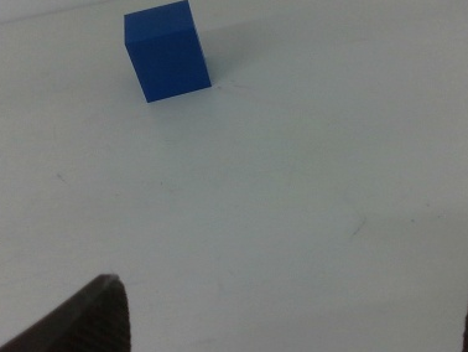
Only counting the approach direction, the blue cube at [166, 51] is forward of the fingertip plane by 31.2 centimetres.
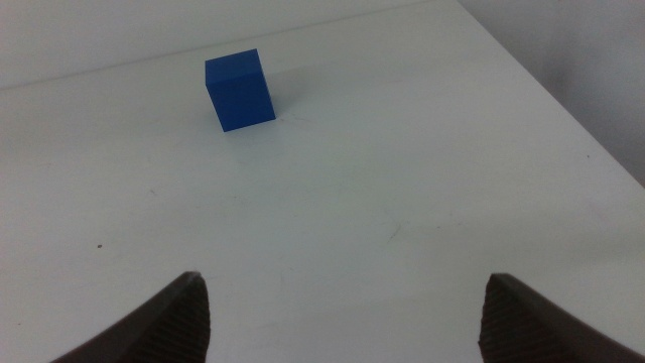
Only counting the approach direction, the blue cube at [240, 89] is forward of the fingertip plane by 31.3 centimetres.
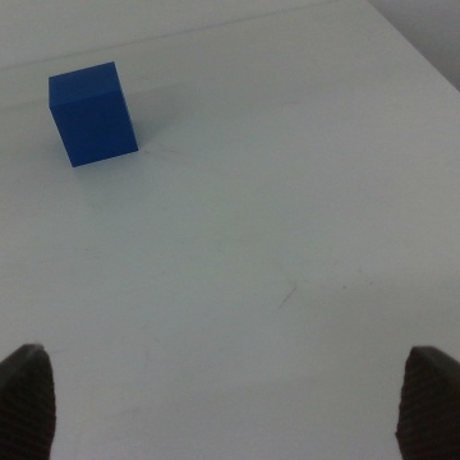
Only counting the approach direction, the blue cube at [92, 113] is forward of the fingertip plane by 31.3 centimetres.
